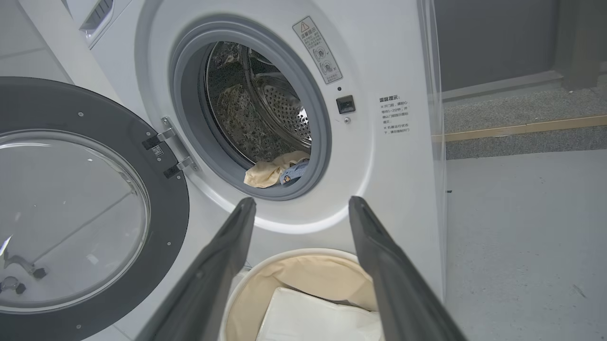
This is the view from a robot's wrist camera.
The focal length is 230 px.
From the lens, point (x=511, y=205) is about 0.66m away.
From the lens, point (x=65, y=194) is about 0.39m away.
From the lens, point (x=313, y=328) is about 0.48m away.
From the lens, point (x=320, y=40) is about 0.29m away.
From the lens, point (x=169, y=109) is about 0.49m away.
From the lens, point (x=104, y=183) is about 0.43m away.
